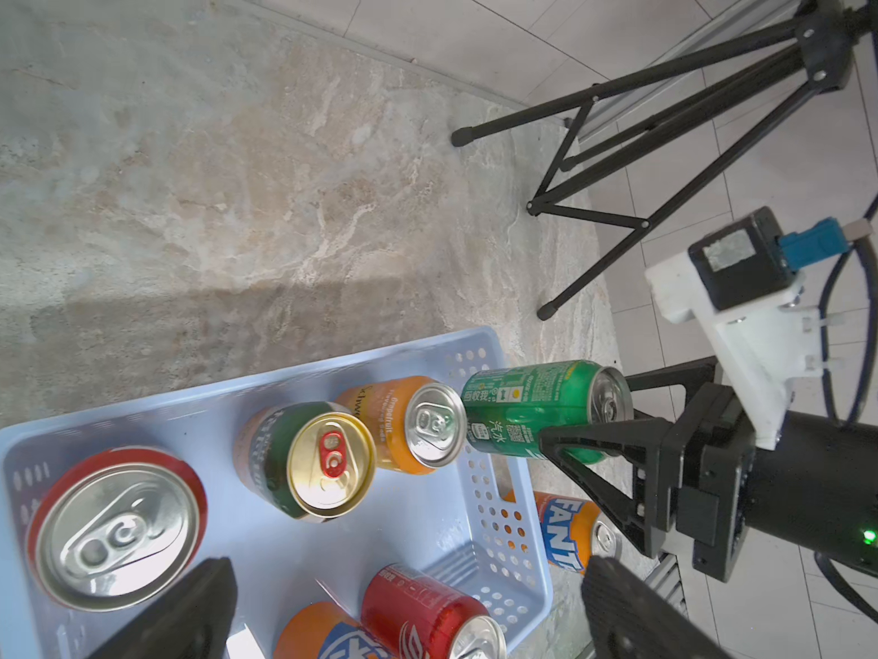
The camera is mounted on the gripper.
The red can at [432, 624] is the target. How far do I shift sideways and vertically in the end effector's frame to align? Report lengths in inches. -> 0.6 in to the right / 7.1 in down.
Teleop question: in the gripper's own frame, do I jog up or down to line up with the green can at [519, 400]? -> Down.
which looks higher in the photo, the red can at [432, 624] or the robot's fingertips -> The robot's fingertips.
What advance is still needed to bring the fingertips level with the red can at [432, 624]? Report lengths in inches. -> Around 3.5 in.
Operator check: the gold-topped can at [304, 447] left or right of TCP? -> Left.
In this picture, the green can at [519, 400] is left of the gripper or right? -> Right.
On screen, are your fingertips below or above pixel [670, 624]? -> Above.
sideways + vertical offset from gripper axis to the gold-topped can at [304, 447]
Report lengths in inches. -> 2.2 in to the left / 1.7 in down.
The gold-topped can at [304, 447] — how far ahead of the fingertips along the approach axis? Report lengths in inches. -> Around 3.8 in.
